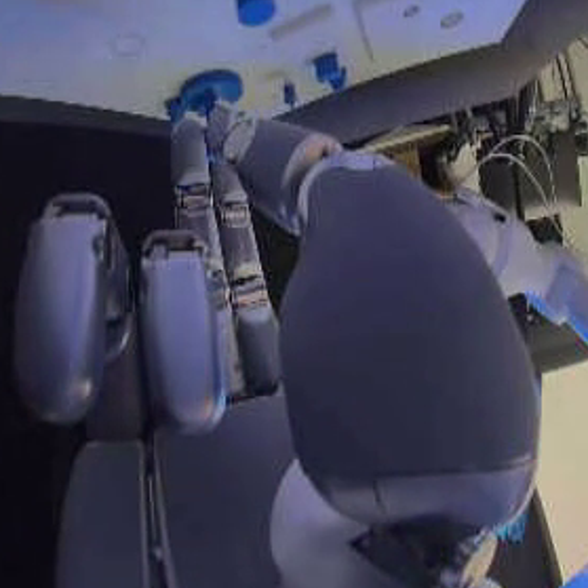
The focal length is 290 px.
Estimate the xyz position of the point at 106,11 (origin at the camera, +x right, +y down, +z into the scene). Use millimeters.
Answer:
(-111, -124, 107)

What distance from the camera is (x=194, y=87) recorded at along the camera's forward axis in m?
0.212

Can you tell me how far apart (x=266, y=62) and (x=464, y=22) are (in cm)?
19.5

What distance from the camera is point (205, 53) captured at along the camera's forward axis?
18.2cm

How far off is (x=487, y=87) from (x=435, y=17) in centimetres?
36.6

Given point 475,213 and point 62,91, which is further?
point 475,213

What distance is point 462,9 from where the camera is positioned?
0.163 m

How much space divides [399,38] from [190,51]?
0.612ft

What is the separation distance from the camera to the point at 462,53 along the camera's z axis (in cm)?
26.5

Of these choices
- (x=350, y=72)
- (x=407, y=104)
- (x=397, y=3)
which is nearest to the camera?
(x=397, y=3)

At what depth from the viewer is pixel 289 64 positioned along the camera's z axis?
0.227 meters

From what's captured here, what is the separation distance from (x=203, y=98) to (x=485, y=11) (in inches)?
10.98

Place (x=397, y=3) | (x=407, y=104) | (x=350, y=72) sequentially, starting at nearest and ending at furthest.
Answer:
1. (x=397, y=3)
2. (x=350, y=72)
3. (x=407, y=104)

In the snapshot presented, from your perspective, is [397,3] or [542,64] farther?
[542,64]

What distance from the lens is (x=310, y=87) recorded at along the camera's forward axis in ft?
0.937

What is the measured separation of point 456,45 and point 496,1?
7.8cm

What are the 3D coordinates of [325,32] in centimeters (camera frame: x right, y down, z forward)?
(2.5, -16.6, 18.5)

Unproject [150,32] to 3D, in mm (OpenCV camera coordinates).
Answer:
(-97, -133, 139)

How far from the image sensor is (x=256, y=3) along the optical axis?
0.079 m

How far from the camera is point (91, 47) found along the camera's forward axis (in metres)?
0.129

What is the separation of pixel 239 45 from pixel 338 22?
80 millimetres

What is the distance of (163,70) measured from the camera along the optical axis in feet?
0.607

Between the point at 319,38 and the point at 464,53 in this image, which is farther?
the point at 464,53
